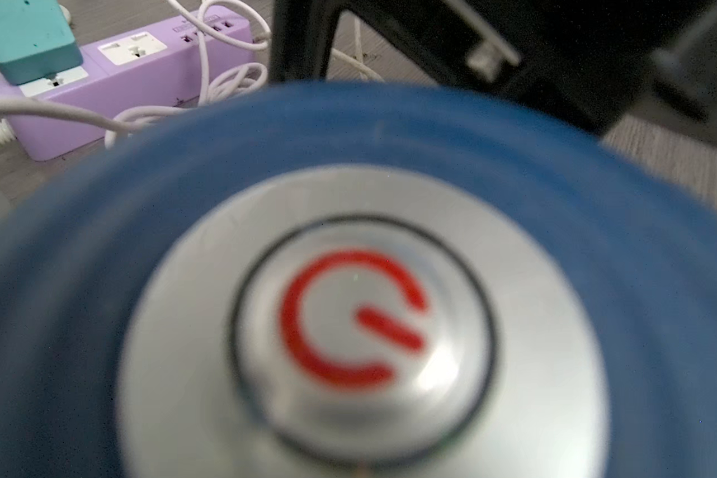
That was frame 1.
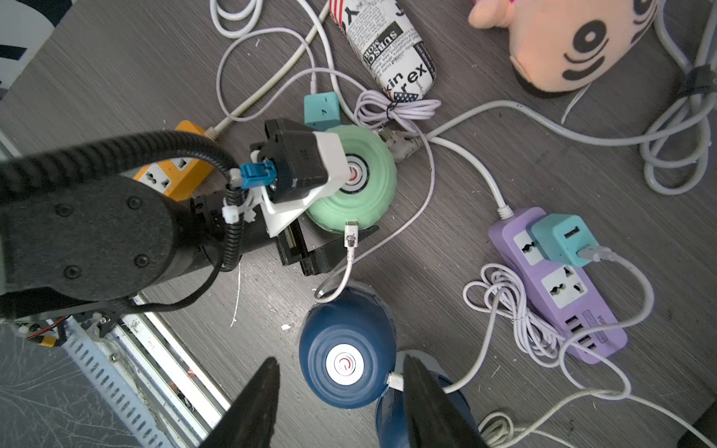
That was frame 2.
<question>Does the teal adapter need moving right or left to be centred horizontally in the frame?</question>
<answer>left</answer>
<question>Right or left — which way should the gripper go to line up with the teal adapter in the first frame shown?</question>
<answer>left</answer>
